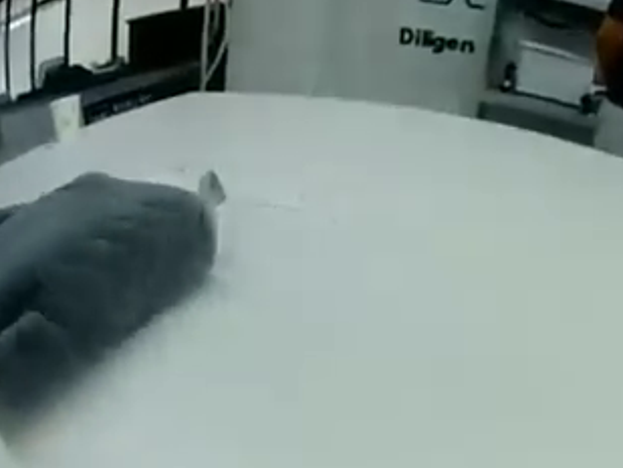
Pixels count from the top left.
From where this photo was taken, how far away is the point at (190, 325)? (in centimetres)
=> About 24.6 centimetres.
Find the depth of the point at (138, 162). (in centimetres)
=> The depth is 56.1 centimetres.
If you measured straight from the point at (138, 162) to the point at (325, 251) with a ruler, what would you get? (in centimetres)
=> Estimated: 36.9 centimetres.
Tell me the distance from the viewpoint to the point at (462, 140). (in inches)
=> Estimated at 26.3 inches.
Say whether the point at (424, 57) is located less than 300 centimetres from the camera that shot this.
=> Yes.
